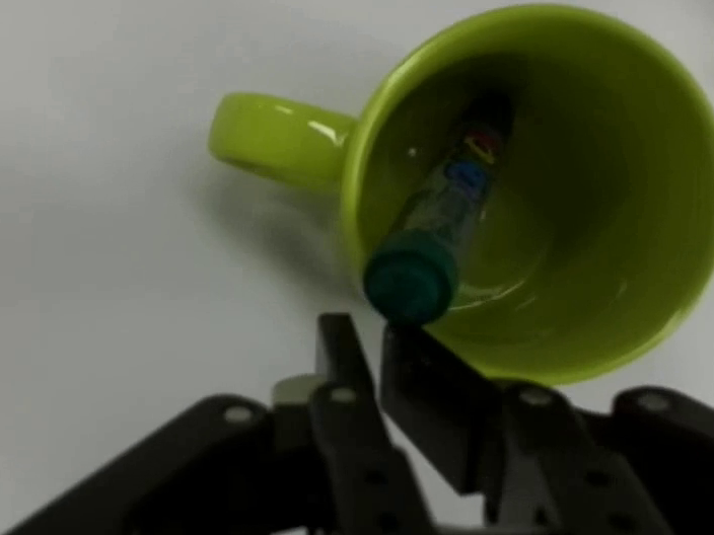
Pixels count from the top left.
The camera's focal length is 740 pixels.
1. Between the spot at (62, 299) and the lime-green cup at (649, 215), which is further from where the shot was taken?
The spot at (62, 299).
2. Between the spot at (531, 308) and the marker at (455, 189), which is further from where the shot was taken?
The spot at (531, 308).
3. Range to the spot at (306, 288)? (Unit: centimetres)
26.1 centimetres.
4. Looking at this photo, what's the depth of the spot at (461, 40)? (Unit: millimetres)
172 millimetres.
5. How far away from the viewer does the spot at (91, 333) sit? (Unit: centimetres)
25.5 centimetres.
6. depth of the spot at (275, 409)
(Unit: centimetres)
13.2 centimetres.
